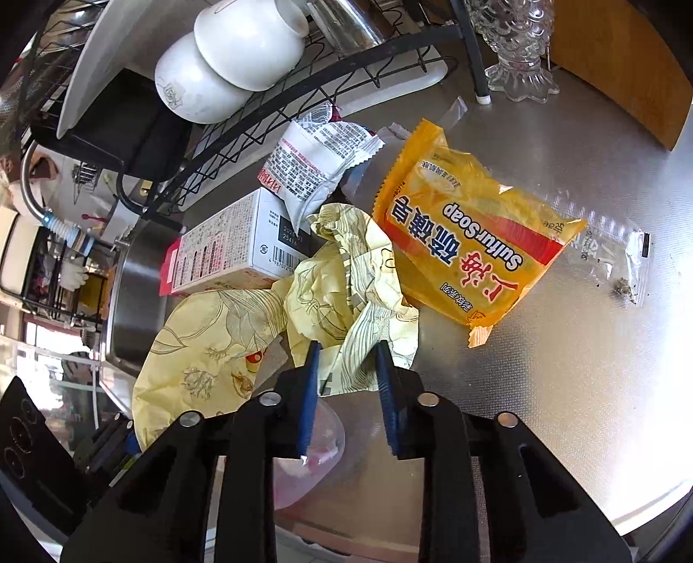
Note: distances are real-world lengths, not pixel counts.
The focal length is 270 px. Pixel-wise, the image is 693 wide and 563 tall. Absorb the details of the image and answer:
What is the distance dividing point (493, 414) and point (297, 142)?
0.197m

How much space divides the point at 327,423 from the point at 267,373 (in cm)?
6.4

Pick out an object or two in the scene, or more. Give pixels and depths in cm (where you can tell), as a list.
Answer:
- orange soap packet (468, 243): 10.7 cm
- crumpled yellow wrapper (347, 295): 12.4 cm
- steel bench (585, 390)

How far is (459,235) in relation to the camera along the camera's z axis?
110 mm

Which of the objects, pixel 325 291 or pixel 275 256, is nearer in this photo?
pixel 325 291

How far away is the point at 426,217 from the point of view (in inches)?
4.69

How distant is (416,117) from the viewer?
0.183 metres

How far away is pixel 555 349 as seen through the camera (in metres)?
0.104

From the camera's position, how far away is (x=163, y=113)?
30.1 cm

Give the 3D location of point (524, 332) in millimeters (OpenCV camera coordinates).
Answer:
(94, 25, 116)

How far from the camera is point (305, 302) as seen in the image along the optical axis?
14.0 cm

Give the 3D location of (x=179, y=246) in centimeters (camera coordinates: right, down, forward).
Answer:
(-15.0, -3.4, 20.5)

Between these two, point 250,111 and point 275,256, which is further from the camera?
point 250,111

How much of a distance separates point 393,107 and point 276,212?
144mm

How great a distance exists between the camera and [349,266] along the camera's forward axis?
12.6 centimetres

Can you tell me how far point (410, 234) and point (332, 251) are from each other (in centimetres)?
4.2

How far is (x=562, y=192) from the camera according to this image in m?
0.116

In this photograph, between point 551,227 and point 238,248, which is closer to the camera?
point 551,227
